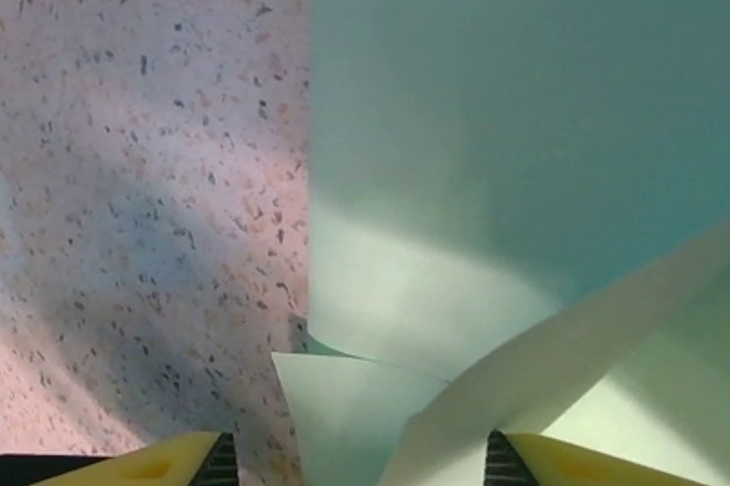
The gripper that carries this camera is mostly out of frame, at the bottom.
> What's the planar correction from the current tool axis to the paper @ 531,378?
Translate 25 mm to the right and 4 mm up.
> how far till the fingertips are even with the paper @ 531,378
13 mm in the pointing direction.
